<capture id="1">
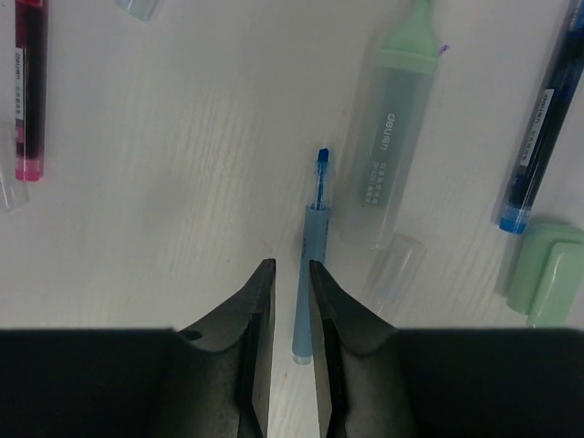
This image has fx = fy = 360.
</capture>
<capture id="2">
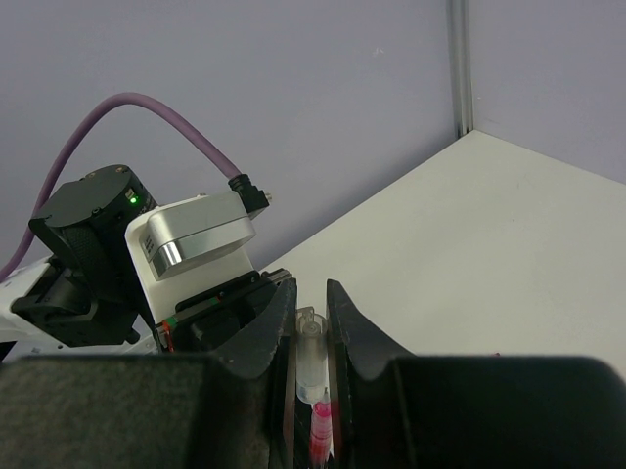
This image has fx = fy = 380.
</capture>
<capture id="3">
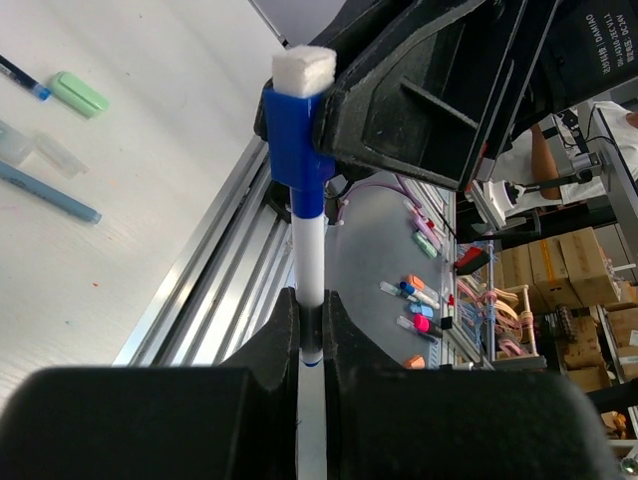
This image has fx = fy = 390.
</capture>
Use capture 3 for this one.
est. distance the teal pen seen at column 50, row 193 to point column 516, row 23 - 33 cm
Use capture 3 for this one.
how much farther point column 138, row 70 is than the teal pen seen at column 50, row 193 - 11 cm
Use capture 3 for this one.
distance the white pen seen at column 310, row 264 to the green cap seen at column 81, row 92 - 34 cm
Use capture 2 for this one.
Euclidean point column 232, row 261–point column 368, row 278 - 53 cm
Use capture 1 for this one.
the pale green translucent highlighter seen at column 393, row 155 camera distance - 14 cm
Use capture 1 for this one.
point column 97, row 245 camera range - 18 cm
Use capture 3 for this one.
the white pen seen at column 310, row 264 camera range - 12 cm
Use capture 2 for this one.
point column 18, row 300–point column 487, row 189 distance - 76 cm
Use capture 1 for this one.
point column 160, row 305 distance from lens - 19 cm
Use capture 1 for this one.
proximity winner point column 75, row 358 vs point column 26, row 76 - Point column 75, row 358
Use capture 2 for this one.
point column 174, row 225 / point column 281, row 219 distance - 66 cm
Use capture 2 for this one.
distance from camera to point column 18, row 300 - 29 cm
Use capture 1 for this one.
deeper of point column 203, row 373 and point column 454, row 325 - Point column 454, row 325
